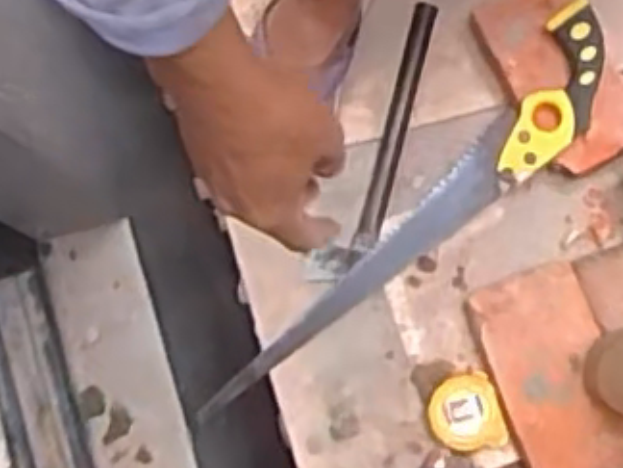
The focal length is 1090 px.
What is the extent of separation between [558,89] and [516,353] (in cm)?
24.0

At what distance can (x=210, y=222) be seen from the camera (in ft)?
5.471

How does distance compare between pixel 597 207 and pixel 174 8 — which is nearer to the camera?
pixel 174 8

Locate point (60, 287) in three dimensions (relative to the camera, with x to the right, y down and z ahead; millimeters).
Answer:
(-259, 56, 1206)

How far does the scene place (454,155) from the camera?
1.035m

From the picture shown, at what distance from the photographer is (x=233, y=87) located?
50.0 cm

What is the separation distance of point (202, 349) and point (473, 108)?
70.1 centimetres

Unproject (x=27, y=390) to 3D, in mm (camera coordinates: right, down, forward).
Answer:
(-275, 153, 1137)

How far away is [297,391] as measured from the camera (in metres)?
0.979

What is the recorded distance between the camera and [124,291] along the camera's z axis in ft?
3.906

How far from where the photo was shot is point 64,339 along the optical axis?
3.913 ft

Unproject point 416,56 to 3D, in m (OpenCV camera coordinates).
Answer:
(0.100, -0.168, 1.033)

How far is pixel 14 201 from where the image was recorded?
1.103 m

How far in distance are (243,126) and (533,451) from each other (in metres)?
0.511

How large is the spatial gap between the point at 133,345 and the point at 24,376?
0.358ft

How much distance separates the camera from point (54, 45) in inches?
45.59

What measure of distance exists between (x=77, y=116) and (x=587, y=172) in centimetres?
51.2

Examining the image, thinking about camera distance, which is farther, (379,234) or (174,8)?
(379,234)

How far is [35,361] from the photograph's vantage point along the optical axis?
1150 mm

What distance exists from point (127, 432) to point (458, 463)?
38.4 centimetres
